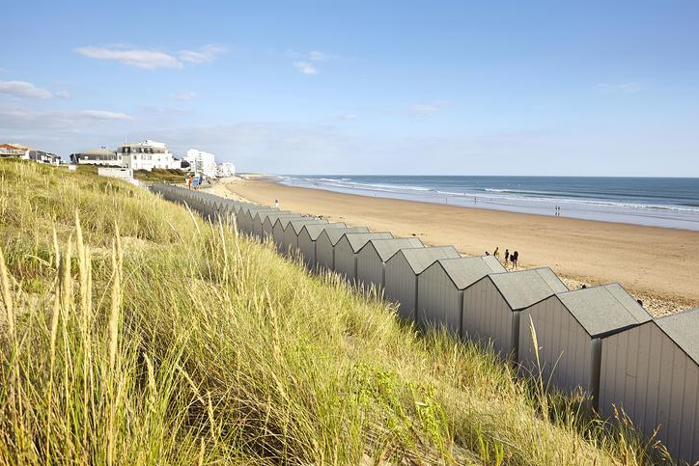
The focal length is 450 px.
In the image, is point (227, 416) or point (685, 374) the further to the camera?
point (685, 374)

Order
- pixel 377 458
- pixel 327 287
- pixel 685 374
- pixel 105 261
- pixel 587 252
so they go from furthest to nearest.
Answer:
pixel 587 252 → pixel 327 287 → pixel 105 261 → pixel 685 374 → pixel 377 458

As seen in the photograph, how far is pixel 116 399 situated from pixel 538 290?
6.93m

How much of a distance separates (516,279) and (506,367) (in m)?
1.67

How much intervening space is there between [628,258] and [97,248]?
72.7 ft

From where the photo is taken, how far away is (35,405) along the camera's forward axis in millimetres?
2317

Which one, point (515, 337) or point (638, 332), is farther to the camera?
point (515, 337)

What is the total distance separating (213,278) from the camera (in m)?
6.97

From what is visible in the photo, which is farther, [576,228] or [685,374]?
[576,228]

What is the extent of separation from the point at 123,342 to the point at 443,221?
34305mm

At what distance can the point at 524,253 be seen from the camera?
875 inches

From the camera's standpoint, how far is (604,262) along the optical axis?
20.2 meters

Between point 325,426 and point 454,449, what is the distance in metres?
1.37

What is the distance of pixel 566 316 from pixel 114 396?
566cm

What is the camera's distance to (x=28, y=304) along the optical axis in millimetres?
2801

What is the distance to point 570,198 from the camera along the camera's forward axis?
210 ft

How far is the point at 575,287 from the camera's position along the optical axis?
1508cm

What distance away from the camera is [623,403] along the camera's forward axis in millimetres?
5527

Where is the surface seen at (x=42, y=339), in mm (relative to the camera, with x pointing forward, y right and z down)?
(2485, -1586, 551)

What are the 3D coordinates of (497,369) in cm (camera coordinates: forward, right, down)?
(639, 214, 194)

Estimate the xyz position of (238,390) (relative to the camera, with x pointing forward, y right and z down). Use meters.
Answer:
(3.38, -0.79, 1.14)

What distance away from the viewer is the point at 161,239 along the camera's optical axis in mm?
11966

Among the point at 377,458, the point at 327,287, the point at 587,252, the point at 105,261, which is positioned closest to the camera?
the point at 377,458
